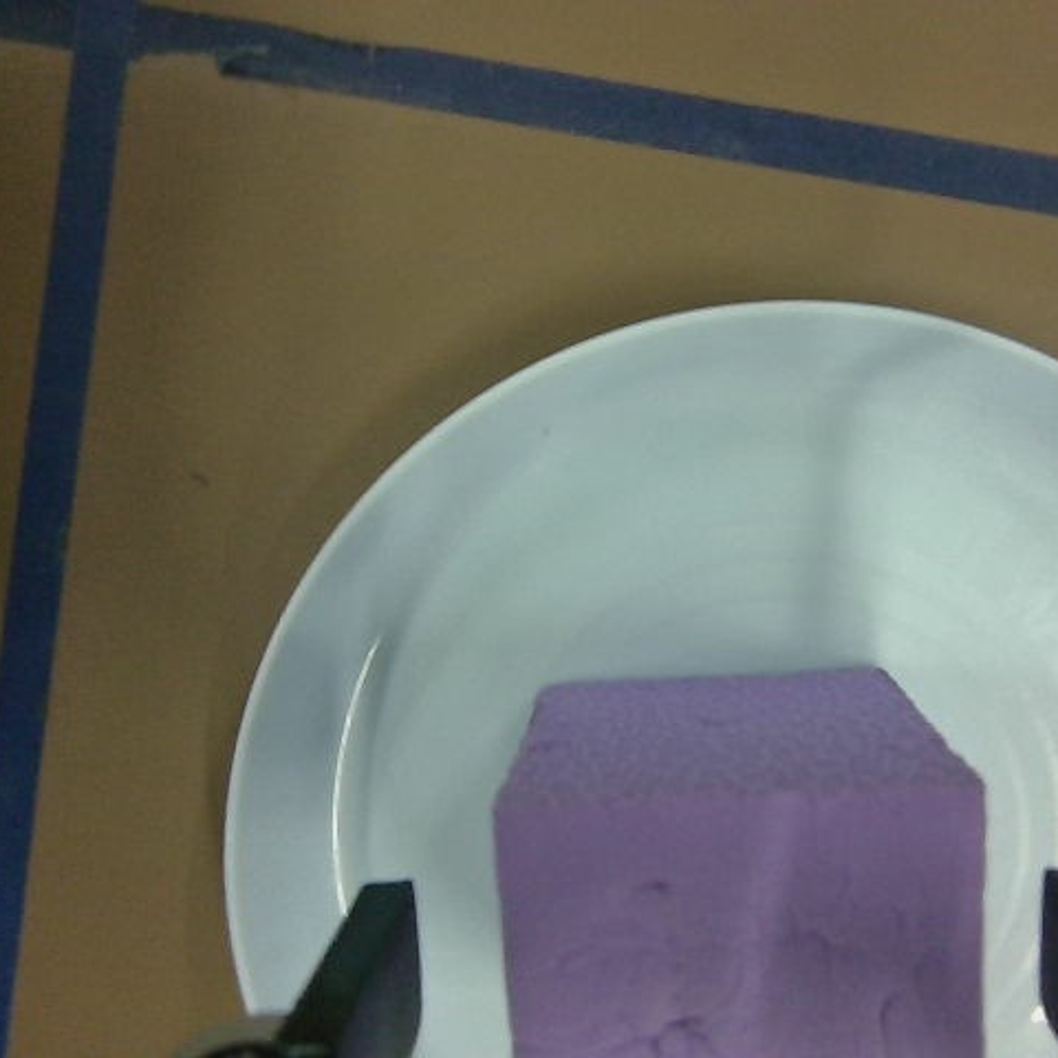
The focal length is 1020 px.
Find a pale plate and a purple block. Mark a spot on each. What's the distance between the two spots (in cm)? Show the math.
Pale plate: pixel (666, 508), depth ≈ 19.2 cm
Purple block: pixel (730, 860), depth ≈ 14.4 cm
Difference in the image plane ≈ 5.1 cm
Depth difference = 19.2 - 14.4 = 4.8 cm
Distance = √(difference in the image plane² + depth difference²) = √(5.1² + 4.8²) = 7.0 cm
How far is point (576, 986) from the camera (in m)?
0.145
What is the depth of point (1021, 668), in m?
0.195
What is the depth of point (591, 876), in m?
0.144
